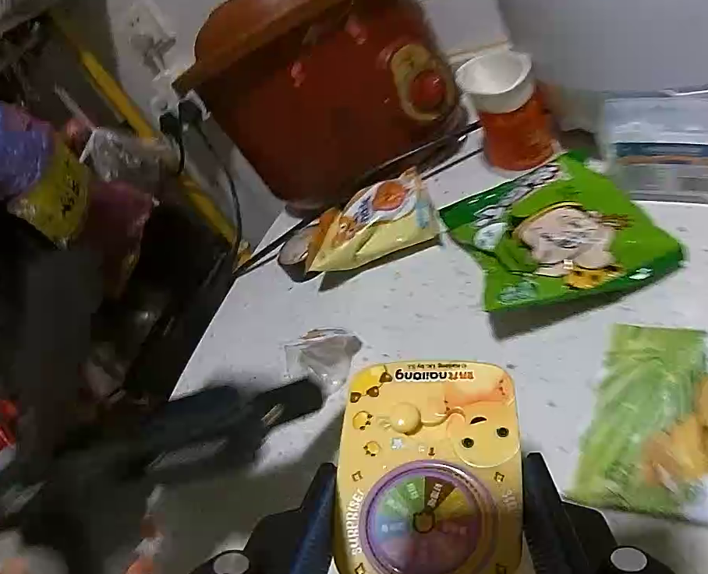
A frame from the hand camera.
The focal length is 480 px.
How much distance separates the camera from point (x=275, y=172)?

The z-distance from the camera to point (x=275, y=172) is 41.2 cm.

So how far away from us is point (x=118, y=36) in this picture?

In camera coordinates, point (x=118, y=36) has a depth of 61.2 cm.

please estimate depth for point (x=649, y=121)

The distance between the lens and point (x=649, y=121) is 22.5 cm.

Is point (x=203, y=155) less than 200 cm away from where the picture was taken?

yes

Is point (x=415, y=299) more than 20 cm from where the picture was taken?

yes

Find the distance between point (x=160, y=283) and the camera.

The depth of point (x=160, y=283) is 83.6 cm.

